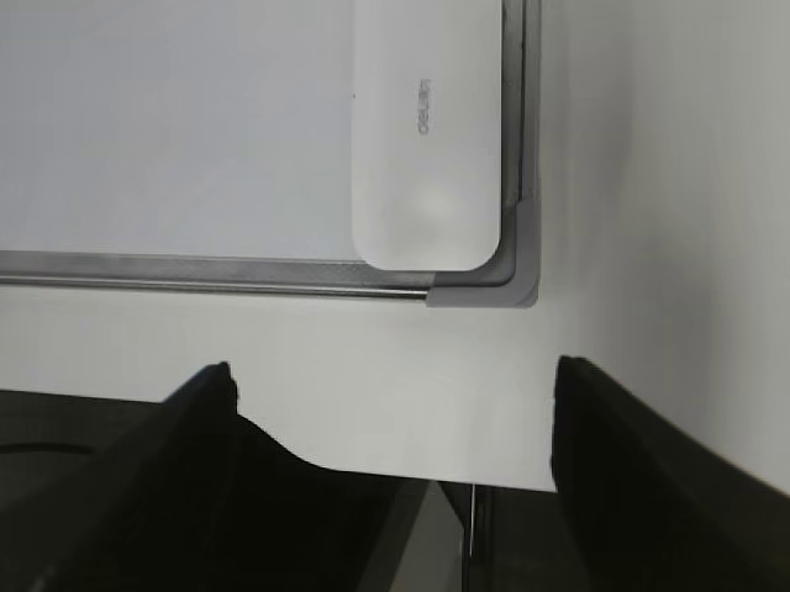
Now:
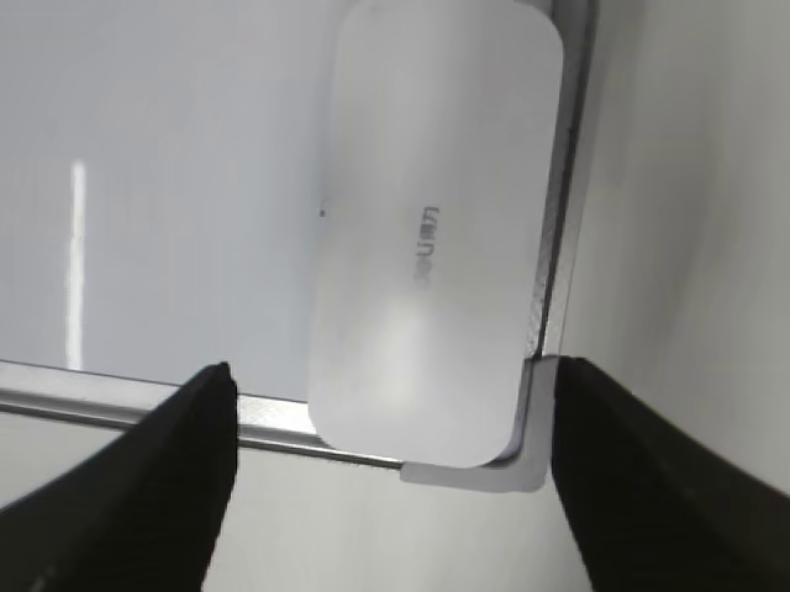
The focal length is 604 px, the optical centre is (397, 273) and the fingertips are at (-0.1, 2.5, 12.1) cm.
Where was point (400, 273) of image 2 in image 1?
[407, 126]
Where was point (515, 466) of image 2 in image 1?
[511, 287]
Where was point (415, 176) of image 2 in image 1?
[412, 58]
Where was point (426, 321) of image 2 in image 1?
[429, 160]
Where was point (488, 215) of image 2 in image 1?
[465, 78]
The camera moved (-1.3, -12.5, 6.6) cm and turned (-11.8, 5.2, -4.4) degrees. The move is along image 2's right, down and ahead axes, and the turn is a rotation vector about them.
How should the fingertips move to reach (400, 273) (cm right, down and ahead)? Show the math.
In image 1: (407, 126)
Lens distortion: small
Without the rotation = (407, 126) rotated by (11.8, -5.2, 4.4) degrees = (368, -16)
Disparity in y = -16 − 273 = -289 px
Pixels from centre = -16 − 273 = -289 px
Depth = (focal length × move down − pixels from centre × move ahead) / disparity = (604 × (-12.5) − (-289) × 6.6) / (-289) = (-7550 − (-1907.4)) / (-289) = -5642.6 / (-289) = 19.5 cm
Right of the camera = (x − centre x) × depth / focal length = (400 − 397) × 19.5 / 604 = 0.1 cm
Down from the camera = (y − centre y) × depth / focal length = (273 − 273) × 19.5 / 604 = 0.0 cm
From the fingertips = (right, down, depth) − fingertips = (0.1, 0.0, 19.5) − (-0.1, 2.5, 12.1) = (0.2, -2.5, 7.4) cm
Between the fingers? no
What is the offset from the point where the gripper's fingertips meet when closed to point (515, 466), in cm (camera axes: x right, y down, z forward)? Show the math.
In image 1: (511, 287)
Lens distortion: small
Without the rotation = (511, 287) rotated by (11.8, -5.2, 4.4) degrees = (460, 169)
Disparity in y = 169 − 466 = -297 px
Pixels from centre = 169 − 273 = -104 px
Depth = (focal length × move down − pixels from centre × move ahead) / disparity = (604 × (-12.5) − (-104) × 6.6) / (-297) = (-7550 − (-686.4)) / (-297) = -6863.6 / (-297) = 23.1 cm
Right of the camera = (x − centre x) × depth / focal length = (515 − 397) × 23.1 / 604 = 4.5 cm
Down from the camera = (y − centre y) × depth / focal length = (466 − 273) × 23.1 / 604 = 7.4 cm
From the fingertips = (right, down, depth) − fingertips = (4.5, 7.4, 23.1) − (-0.1, 2.5, 12.1) = (4.6, 4.9, 11.0) cm
Between the fingers? no
